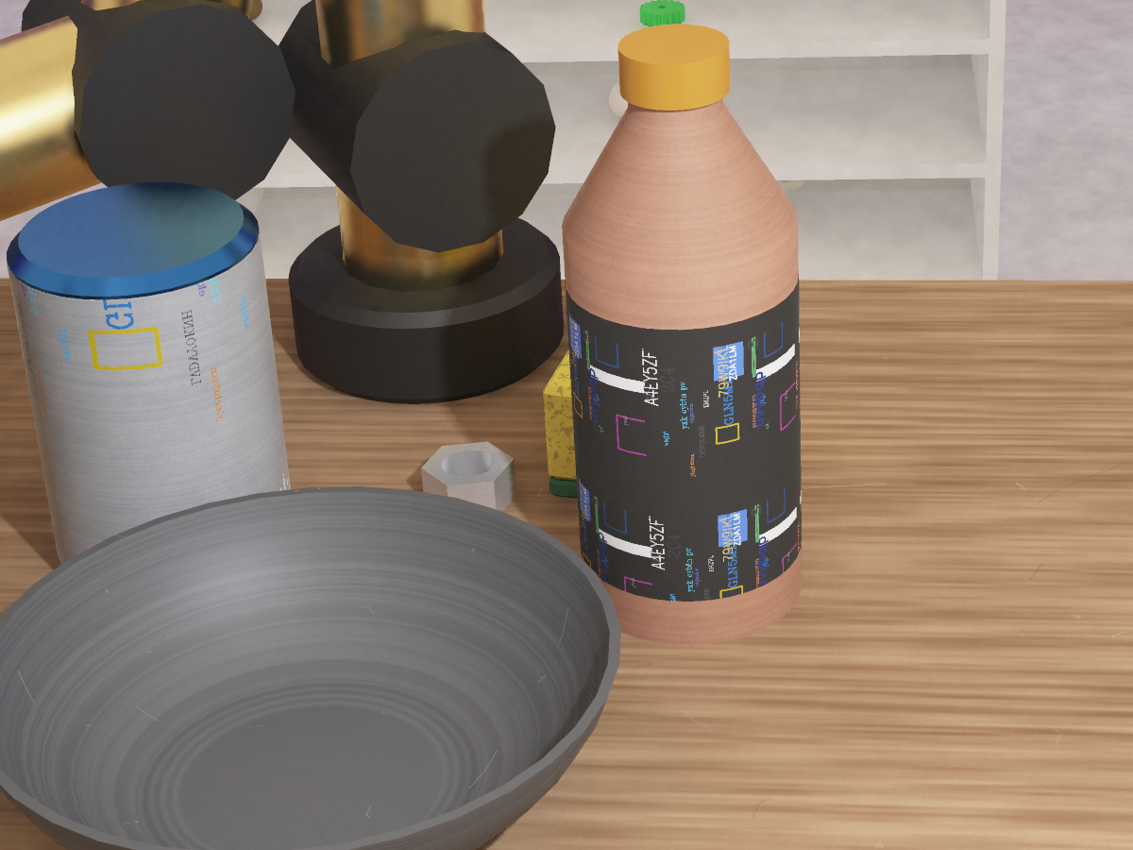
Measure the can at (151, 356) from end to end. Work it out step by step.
Physical size ≈ 10.2 cm
Endpoints: (122, 185), (178, 511)
Size in the image = √((178 − 122)² + (511 − 185)²) = 331 px
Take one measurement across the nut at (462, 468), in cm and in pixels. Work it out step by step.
Physical size ≈ 2.9 cm
Endpoints: (428, 460), (515, 481)
Size in the image = √((515 − 428)² + (481 − 460)²) = 89 px
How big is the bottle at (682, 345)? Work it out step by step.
Physical size ≈ 17.8 cm
Endpoints: (673, 25), (692, 644)
Size in the image = √((692 − 673)² + (644 − 25)²) = 619 px
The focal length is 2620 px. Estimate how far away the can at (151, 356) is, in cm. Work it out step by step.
Distance = focal length × physical size / size in the image = 2620 × 10.2 / 331 = 80.7 cm
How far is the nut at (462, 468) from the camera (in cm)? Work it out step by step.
Distance = focal length × physical size / size in the image = 2620 × 2.9 / 89 = 85.4 cm
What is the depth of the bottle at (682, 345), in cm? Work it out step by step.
Distance = focal length × physical size / size in the image = 2620 × 17.8 / 619 = 75.3 cm
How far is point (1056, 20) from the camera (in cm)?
378.1
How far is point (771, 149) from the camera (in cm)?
272.0
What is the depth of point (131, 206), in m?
0.782
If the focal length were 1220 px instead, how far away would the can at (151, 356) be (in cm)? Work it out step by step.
Distance = focal length × physical size / size in the image = 1220 × 10.2 / 331 = 37.6 cm
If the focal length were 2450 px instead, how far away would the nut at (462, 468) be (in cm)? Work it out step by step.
Distance = focal length × physical size / size in the image = 2450 × 2.9 / 89 = 79.8 cm
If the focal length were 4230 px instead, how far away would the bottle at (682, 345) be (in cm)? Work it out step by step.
Distance = focal length × physical size / size in the image = 4230 × 17.8 / 619 = 121.6 cm
